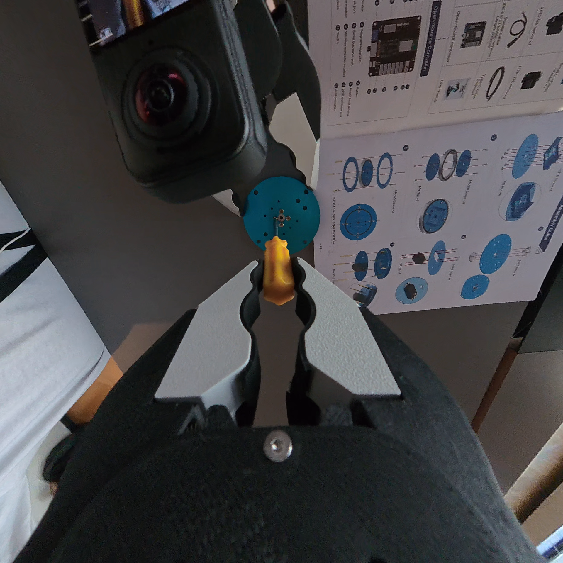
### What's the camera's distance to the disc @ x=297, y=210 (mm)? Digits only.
241

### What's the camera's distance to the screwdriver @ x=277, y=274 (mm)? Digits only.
120

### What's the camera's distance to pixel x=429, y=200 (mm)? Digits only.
247

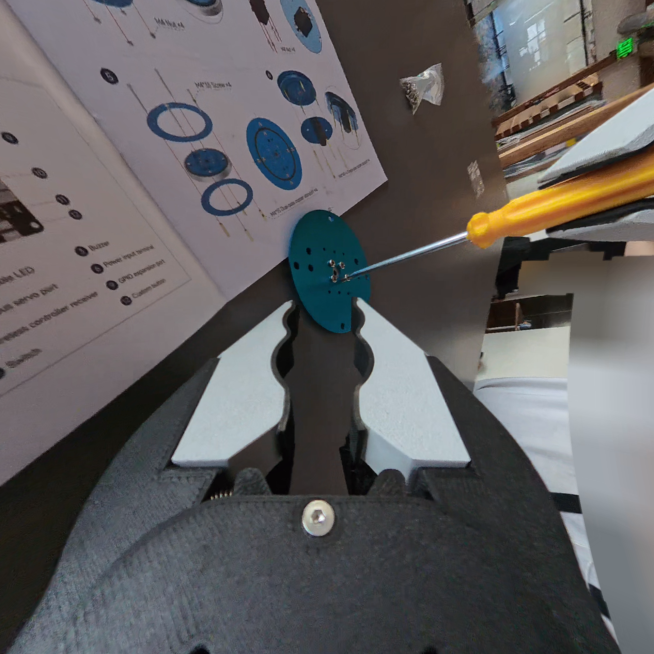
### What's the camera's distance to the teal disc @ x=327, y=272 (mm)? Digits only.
174

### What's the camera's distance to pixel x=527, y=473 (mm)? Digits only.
60

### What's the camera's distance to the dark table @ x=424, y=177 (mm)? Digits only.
338

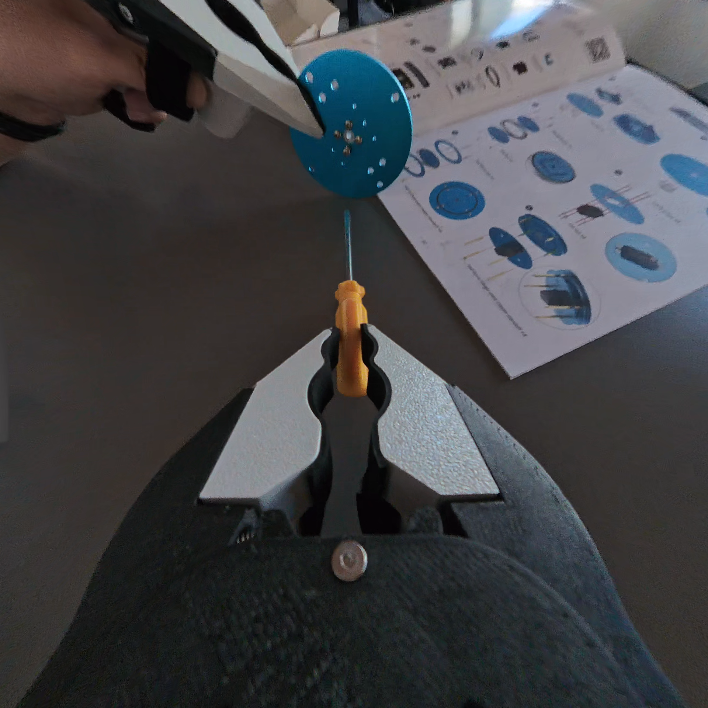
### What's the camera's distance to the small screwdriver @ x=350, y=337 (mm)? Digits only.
139

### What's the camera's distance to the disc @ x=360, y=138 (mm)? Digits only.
188

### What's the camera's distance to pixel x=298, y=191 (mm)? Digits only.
228

